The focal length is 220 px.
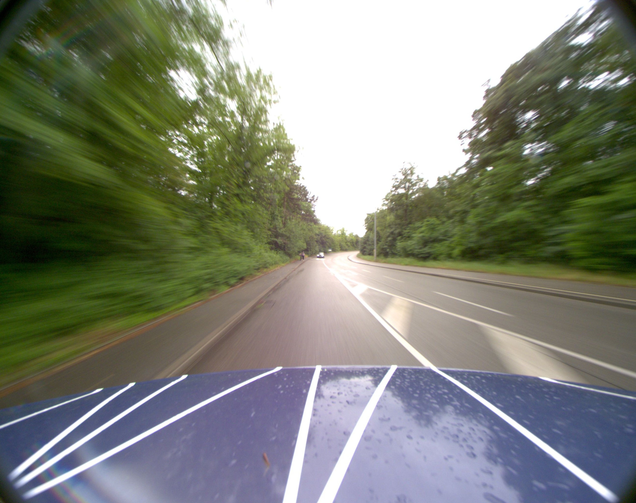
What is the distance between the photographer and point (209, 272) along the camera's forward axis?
23.9 ft

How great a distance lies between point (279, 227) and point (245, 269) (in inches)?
776

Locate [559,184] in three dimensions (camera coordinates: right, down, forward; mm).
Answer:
(13163, -3781, 12224)

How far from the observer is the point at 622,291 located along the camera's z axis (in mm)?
7486

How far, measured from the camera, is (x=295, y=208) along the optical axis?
33.8 meters

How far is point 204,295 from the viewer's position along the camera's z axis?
7040 millimetres

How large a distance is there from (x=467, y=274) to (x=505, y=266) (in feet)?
8.35

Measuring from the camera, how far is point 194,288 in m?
6.17

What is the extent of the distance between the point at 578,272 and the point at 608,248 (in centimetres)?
163

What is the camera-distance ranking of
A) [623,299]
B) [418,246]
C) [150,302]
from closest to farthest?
1. [150,302]
2. [623,299]
3. [418,246]

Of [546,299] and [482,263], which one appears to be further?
[482,263]

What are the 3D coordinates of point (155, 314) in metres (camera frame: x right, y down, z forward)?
(-3.42, 1.26, 4.66)

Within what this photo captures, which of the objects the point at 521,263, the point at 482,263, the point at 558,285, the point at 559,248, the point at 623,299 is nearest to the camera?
the point at 623,299

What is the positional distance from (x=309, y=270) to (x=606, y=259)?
651 inches

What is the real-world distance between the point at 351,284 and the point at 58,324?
9815 millimetres

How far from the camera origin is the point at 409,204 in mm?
34635

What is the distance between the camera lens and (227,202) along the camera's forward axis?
41.2 feet

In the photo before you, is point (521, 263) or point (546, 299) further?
point (521, 263)

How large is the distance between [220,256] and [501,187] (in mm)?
17890

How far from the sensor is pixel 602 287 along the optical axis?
8156 mm

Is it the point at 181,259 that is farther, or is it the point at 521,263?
the point at 521,263

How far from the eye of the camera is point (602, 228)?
28.2ft

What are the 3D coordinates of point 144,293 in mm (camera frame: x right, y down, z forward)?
(-3825, 864, 4877)
